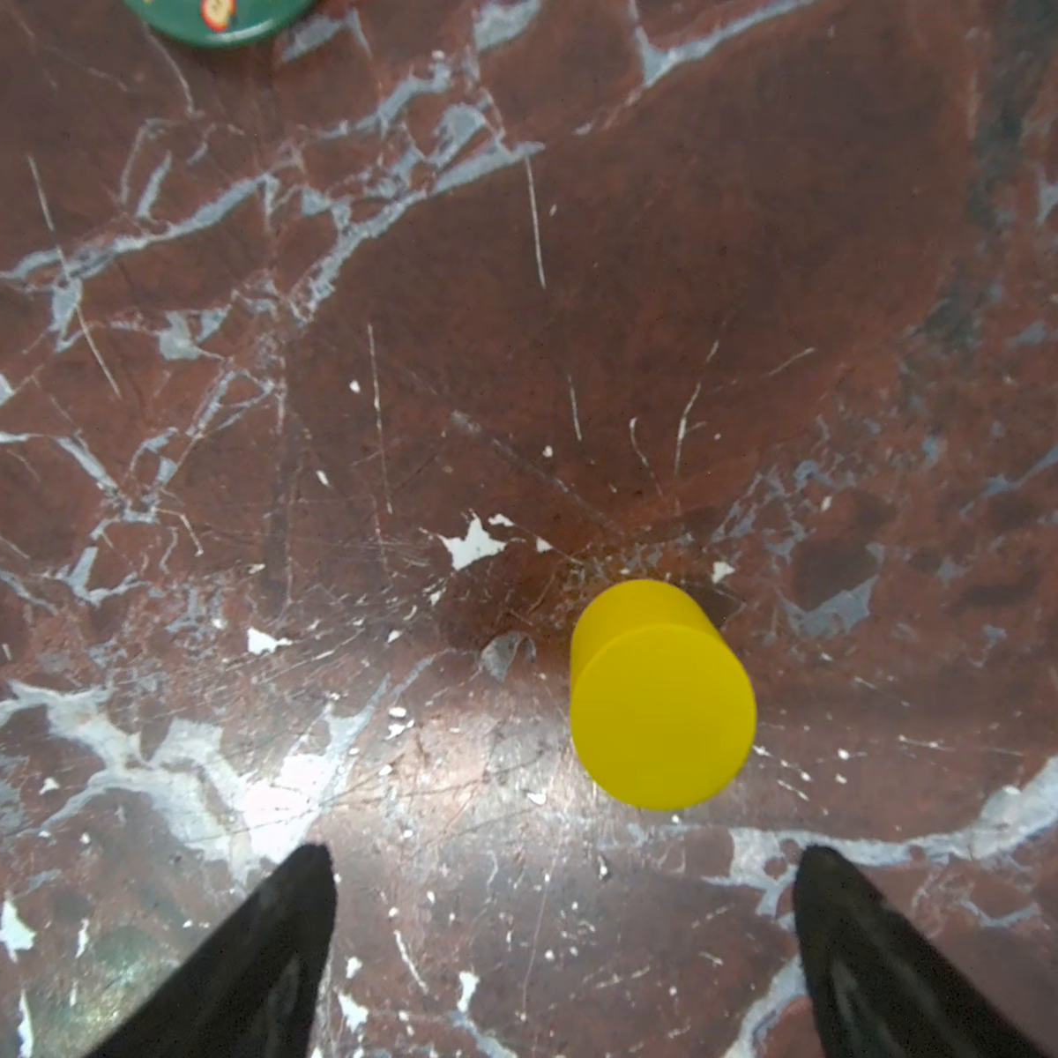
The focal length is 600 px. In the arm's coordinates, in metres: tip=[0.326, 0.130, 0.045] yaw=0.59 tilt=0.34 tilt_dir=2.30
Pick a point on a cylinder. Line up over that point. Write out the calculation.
Cylinder: at (663, 706)
Spot straight below the gripper: (557, 754)
Offset right in the image: about 0.018 m
Offset up in the image: about 0.024 m
Image right, in the arm's axes = (cos(yaw), sin(yaw)) = (cos(0.59), sin(0.59)) = (0.831, 0.556)
Image up, in the arm's axes = (-sin(yaw), cos(yaw)) = (-0.556, 0.831)
Move = offset right * image right + offset up * image up = 0.018 * (0.831, 0.556) + 0.024 * (-0.556, 0.831) = (0.002, 0.030) m
Goal = tip + move = (0.326, 0.130) + (0.002, 0.030) = (0.328, 0.160) m
Length of the move = sqrt(0.002^2 + 0.030^2) = 0.030 m
Lined up already (within 0.02 m)? 0.030 >= 0.02, so no
